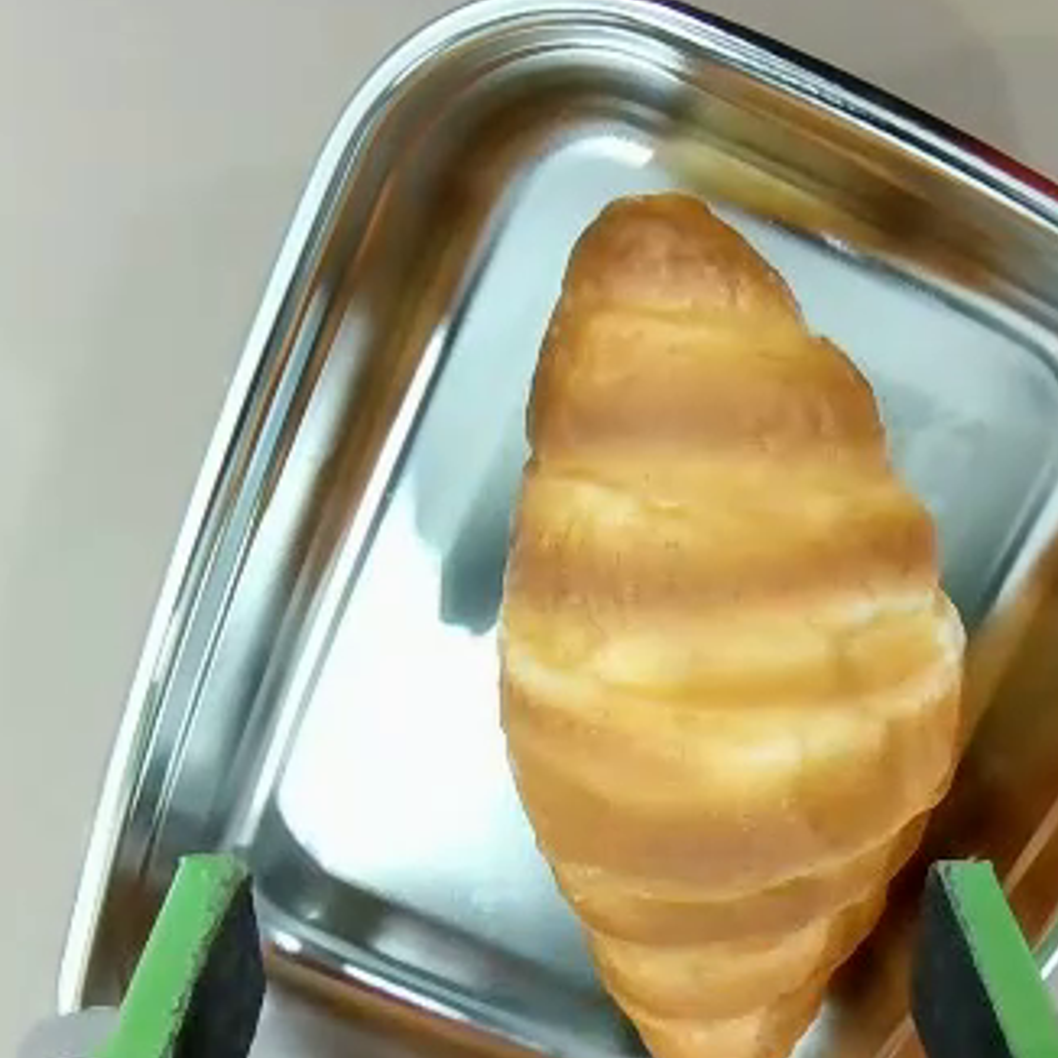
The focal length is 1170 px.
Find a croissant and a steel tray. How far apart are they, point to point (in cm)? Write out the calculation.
Croissant: pixel (725, 627), depth ≈ 14.6 cm
Steel tray: pixel (332, 332), depth ≈ 14.3 cm
Gap in the image plane ≈ 6.2 cm
Depth gap = 14.6 - 14.3 = 0.3 cm
Distance = √(gap in the image plane² + depth gap²) = √(6.2² + 0.3²) = 6.2 cm
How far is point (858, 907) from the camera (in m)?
0.170
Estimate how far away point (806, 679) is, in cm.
14.6
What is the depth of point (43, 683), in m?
0.207
